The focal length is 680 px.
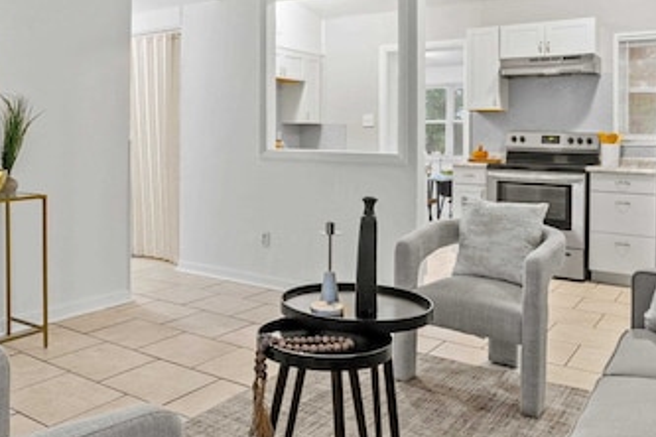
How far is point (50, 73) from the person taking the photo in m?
3.88

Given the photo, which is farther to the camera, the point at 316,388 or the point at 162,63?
the point at 162,63

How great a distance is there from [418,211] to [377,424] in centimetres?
211

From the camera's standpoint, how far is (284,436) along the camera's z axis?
2.46 metres

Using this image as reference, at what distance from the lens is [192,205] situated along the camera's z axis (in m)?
5.47

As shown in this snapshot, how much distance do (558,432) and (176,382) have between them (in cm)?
163

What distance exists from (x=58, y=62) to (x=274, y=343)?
2732 mm

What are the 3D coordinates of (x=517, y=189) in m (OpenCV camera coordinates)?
(1.56, -0.26, 5.99)

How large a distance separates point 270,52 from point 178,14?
117cm

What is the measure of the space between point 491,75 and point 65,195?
13.6ft

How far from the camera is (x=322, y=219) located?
4.88 meters

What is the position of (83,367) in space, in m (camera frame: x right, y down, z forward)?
(-1.22, 0.74, 3.36)

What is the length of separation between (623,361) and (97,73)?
130 inches

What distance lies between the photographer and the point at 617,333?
4.36 metres

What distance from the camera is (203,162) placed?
17.6 feet

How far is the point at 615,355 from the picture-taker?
2.39 metres

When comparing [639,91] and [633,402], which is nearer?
[633,402]

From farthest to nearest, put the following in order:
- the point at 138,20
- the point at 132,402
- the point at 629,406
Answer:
the point at 138,20 > the point at 132,402 > the point at 629,406

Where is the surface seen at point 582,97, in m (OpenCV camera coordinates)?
(2.26, -1.11, 6.44)

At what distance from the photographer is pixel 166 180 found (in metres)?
5.85

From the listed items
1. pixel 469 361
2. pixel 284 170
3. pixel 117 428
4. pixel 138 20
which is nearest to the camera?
pixel 117 428

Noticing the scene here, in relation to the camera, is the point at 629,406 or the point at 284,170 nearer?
the point at 629,406

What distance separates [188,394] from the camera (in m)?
3.10
